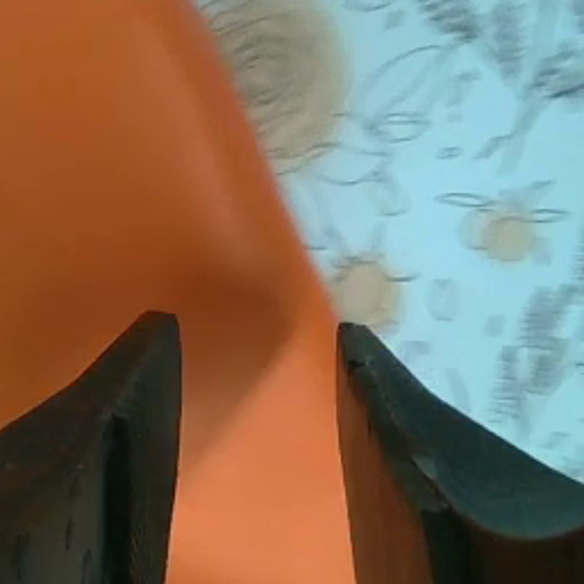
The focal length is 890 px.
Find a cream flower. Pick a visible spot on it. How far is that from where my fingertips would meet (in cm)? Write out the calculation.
Where the fingertips would meet: at (255, 336), depth ≈ 14.9 cm
Cream flower: at (280, 42), depth ≈ 19.0 cm
Ahead = object depth - fingertip depth = 19.0 - 14.9 = 4.1 cm
Right of the fingertips ≈ 0.6 cm
Down from the fingertips ≈ -5.8 cm
Total distance = √(ahead² + right² + down²) = √(4.1² + 0.6² + (-5.8)²) = 7.1 cm
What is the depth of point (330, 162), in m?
0.20
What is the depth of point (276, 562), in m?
0.20
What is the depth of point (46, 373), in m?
0.18
